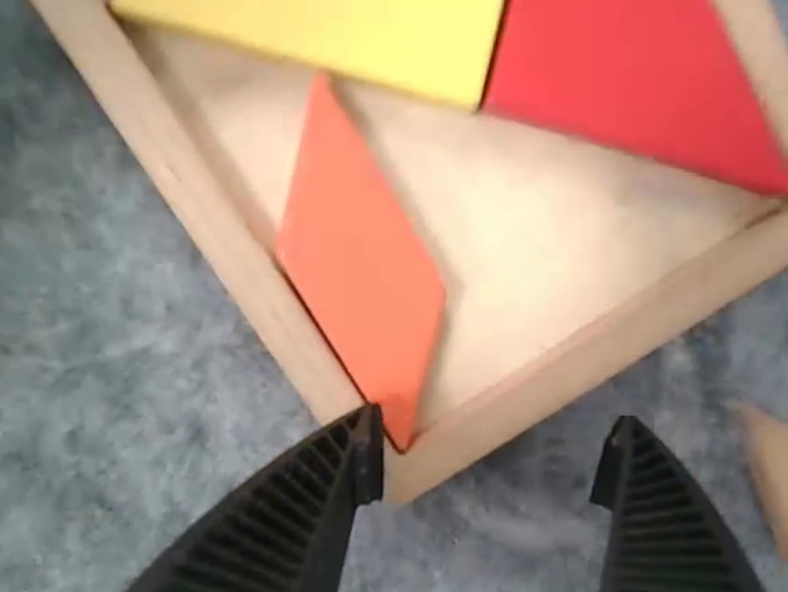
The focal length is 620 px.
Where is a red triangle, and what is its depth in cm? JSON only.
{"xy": [632, 81], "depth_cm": 12.4}
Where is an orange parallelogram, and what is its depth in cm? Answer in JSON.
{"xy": [362, 260], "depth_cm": 12.7}
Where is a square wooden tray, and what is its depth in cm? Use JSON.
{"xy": [632, 330], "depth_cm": 13.2}
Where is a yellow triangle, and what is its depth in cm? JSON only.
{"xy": [331, 36], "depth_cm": 11.9}
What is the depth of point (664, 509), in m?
0.098
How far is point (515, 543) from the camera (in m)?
0.146
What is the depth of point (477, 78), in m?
0.122
